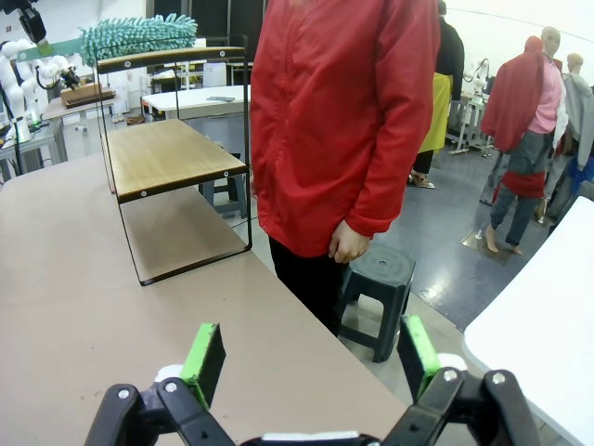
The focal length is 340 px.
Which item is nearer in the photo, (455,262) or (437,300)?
(437,300)

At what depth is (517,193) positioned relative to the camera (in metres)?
1.958

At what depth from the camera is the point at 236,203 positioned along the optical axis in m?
2.423

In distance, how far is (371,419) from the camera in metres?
0.334

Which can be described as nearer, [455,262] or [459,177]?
[455,262]

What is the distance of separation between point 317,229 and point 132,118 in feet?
18.341

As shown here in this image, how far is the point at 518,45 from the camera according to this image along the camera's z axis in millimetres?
4142

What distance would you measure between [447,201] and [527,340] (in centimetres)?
267.7

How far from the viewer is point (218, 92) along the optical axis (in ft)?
7.061

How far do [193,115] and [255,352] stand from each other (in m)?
1.634

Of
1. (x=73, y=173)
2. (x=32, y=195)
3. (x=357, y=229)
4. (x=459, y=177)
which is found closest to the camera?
(x=357, y=229)

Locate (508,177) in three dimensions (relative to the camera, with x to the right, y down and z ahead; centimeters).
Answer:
(145.2, -38.1, 196.9)

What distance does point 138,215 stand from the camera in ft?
2.248

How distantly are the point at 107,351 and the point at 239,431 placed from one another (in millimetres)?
213

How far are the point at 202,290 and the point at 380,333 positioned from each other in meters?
1.014

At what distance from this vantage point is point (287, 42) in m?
0.623

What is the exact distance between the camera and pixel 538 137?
170.3 centimetres

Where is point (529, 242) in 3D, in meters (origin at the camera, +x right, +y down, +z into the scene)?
(1.914, 0.080, 2.298)

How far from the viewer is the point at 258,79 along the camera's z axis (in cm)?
72.5

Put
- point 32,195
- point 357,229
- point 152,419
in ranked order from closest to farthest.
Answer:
point 152,419, point 357,229, point 32,195

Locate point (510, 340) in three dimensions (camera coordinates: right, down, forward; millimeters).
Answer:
(332, 167, 430)

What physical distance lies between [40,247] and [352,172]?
678mm

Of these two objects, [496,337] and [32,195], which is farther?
[32,195]
